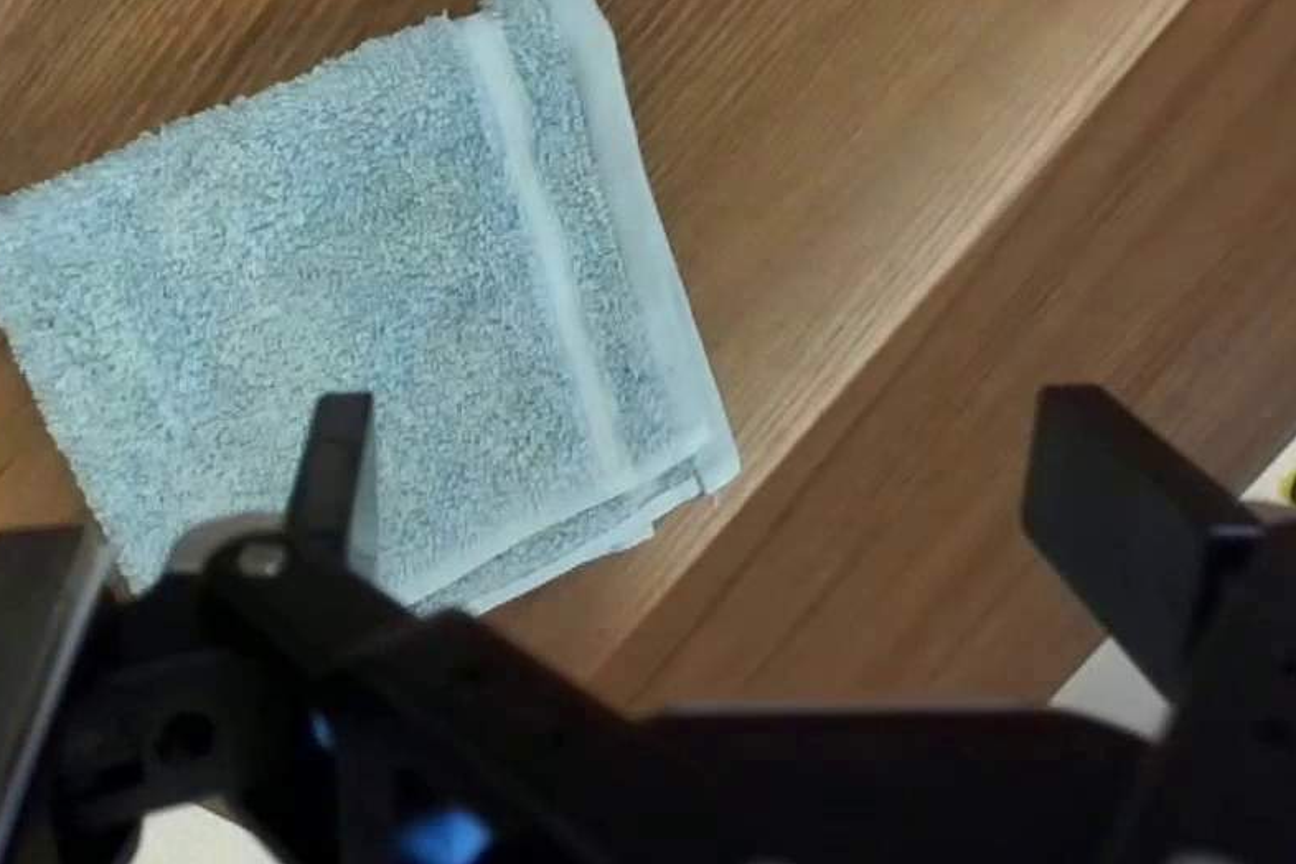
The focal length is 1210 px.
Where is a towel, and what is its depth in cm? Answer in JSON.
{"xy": [375, 267], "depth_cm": 32.5}
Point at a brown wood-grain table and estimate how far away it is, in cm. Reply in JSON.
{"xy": [935, 37], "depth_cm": 35.6}
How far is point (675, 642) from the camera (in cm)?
40.4
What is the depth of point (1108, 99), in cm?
37.3
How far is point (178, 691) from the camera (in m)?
0.10
